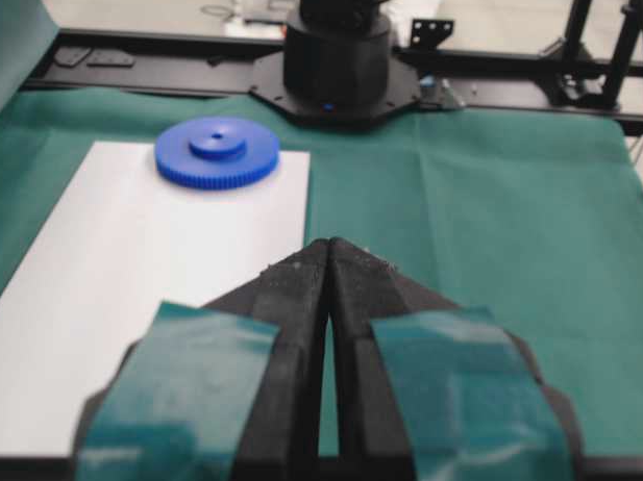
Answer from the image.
Checking: how far is the surface at 18,270 from my camera right now? The surface at 18,270 sits about 50.9 cm away.
Checking: how far is the surface at 347,91 from my camera right now? The surface at 347,91 sits about 74.4 cm away.
Checking: how far is the surface at 624,243 from my camera right now? The surface at 624,243 sits about 59.1 cm away.
Checking: how far is the surface at 245,93 from my camera right now? The surface at 245,93 sits about 80.2 cm away.
